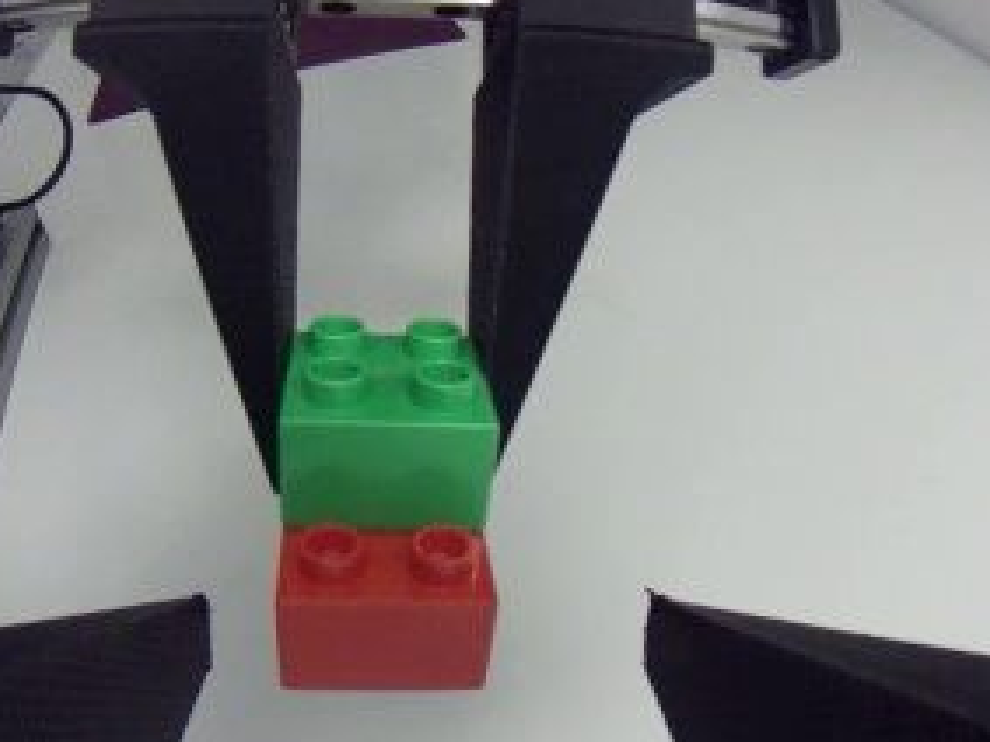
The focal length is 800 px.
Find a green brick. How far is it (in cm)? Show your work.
Pixel: (386, 397)
Edge pixels: (281, 421), (495, 421)
Apparent size = 495 - 281 = 214 px
Actual size ≈ 3.0 cm
Depth = focal length · actual size / apparent size = 800 · 3.0 / 214 = 11.2 cm
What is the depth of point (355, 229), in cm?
45.8
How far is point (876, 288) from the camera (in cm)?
38.8
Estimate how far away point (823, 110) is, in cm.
54.2
